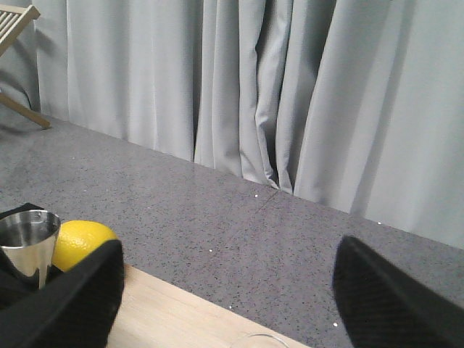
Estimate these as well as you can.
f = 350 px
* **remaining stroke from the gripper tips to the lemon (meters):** 0.235
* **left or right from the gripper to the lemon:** left
